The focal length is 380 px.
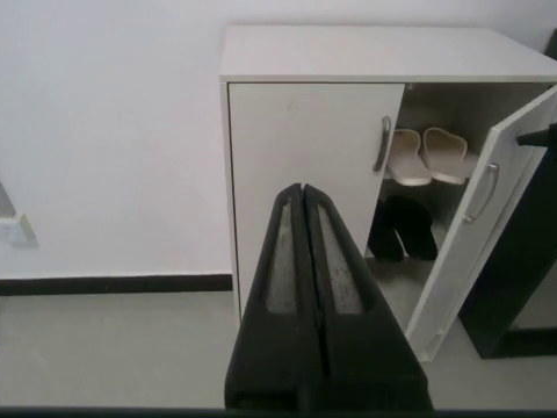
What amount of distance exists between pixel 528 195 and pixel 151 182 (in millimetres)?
905

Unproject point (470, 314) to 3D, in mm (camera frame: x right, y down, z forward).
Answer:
(562, 308, 1111)

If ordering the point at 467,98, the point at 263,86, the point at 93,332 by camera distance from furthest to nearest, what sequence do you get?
the point at 93,332
the point at 467,98
the point at 263,86

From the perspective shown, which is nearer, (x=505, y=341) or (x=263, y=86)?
(x=263, y=86)

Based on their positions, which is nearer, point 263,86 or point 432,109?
point 263,86

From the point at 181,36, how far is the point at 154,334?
0.803 metres

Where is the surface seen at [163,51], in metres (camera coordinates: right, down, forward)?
(-0.237, -0.323, 0.775)

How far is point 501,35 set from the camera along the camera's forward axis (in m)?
0.748

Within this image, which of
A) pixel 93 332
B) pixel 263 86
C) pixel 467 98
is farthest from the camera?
pixel 93 332

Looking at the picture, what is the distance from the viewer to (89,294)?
3.844 feet

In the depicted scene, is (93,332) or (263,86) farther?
(93,332)

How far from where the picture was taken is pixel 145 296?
1.177m

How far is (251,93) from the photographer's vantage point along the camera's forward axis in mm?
522

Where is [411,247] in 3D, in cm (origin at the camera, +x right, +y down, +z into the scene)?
(31.0, 9.1, 88.9)

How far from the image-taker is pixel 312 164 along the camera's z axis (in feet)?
1.999

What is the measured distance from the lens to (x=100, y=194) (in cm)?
97.2

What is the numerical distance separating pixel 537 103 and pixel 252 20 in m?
0.521

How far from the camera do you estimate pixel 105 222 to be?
1.027m

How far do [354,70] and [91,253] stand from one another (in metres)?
0.921

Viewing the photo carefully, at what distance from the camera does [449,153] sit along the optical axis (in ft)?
2.525

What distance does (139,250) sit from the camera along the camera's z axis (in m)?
1.101

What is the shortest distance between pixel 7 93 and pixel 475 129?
1.010 metres

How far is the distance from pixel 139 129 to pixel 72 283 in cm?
59.0
